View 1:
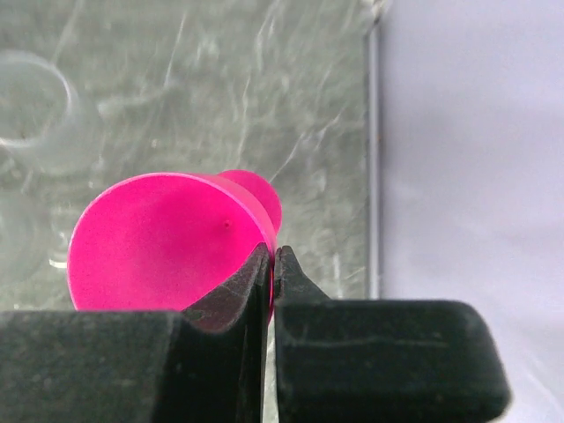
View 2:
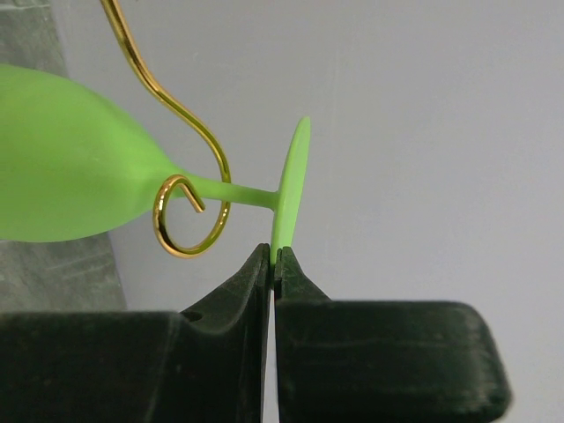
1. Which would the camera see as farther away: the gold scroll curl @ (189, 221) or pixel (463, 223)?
Between the gold scroll curl @ (189, 221) and pixel (463, 223), the one lying at greater depth is the gold scroll curl @ (189, 221).
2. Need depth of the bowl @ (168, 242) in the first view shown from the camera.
The picture puts the bowl @ (168, 242) in the first view shown at a depth of 18.3 centimetres.
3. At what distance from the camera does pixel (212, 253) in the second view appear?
The camera depth at pixel (212, 253) in the second view is 41.8 centimetres.
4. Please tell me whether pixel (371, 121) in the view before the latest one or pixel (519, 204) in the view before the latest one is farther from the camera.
Of pixel (371, 121) in the view before the latest one and pixel (519, 204) in the view before the latest one, the camera is farther from pixel (371, 121) in the view before the latest one.
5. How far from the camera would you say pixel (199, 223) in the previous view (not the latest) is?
The camera is separated from pixel (199, 223) in the previous view (not the latest) by 18.9 centimetres.
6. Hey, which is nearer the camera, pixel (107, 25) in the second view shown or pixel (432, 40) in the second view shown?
Comparing pixel (107, 25) in the second view shown and pixel (432, 40) in the second view shown, the smaller distance from the camera belongs to pixel (432, 40) in the second view shown.
